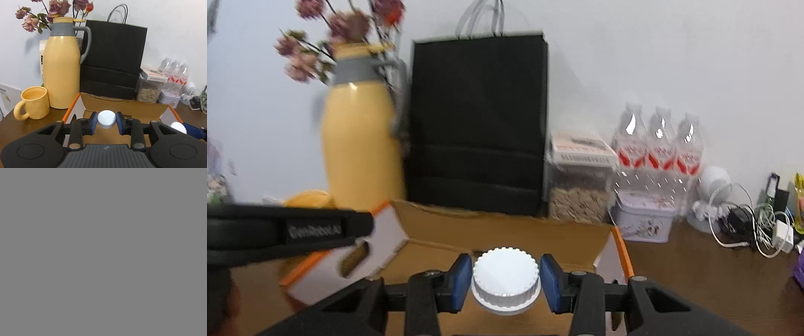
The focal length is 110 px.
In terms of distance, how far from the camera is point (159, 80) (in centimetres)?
39.2

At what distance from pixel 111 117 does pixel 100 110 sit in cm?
24.6

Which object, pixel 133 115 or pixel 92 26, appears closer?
pixel 133 115

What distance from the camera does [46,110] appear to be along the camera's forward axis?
12.72 inches

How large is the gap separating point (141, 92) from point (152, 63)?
187 millimetres

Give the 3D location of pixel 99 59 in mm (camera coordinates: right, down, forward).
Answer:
(-17, -103, 446)

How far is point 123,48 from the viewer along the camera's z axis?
1.357ft

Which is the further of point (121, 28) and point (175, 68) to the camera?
point (175, 68)

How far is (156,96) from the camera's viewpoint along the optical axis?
449 millimetres

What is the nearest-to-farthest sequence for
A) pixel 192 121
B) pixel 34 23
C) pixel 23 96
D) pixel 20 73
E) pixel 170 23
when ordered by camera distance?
pixel 23 96 → pixel 34 23 → pixel 192 121 → pixel 170 23 → pixel 20 73

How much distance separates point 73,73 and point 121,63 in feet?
0.654

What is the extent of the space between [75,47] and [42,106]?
0.215m

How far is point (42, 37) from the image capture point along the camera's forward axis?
0.537m

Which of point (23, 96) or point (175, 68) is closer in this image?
point (23, 96)

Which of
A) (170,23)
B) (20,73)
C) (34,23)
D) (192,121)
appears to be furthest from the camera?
(20,73)

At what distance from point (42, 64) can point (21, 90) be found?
534mm

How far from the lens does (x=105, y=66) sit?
45.3cm

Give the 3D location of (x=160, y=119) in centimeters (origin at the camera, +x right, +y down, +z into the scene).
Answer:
(21.9, 13.5, 36.0)

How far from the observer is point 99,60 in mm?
447

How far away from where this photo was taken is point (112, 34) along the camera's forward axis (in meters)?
0.405

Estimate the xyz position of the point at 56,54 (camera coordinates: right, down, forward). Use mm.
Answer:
(-144, -90, 301)

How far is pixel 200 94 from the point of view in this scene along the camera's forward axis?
54.4cm

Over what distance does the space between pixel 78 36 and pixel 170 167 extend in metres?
0.565
